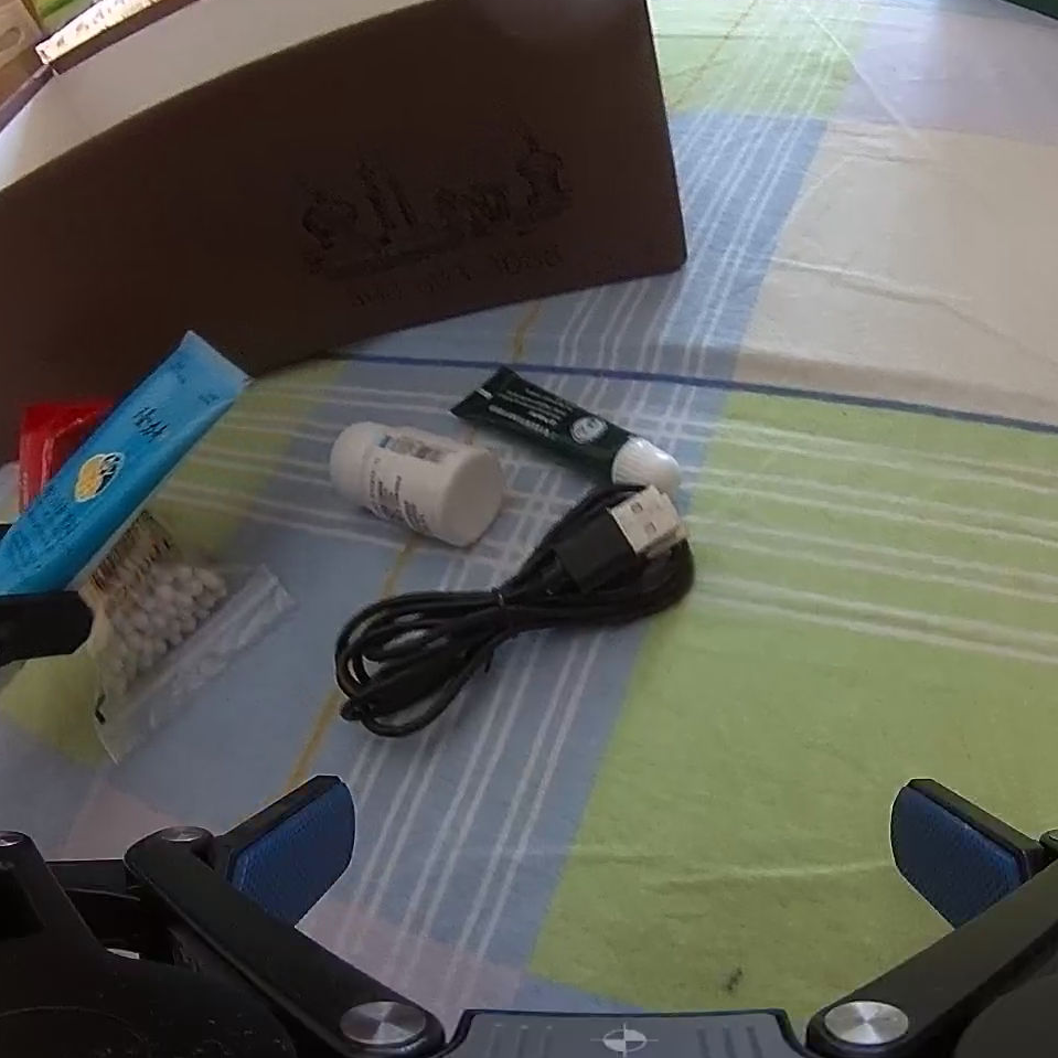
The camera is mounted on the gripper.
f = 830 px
| estimated 3D distance, the small white bottle at pixel (x=433, y=484) to the brown box at pixel (x=462, y=150) | 11 centimeters |
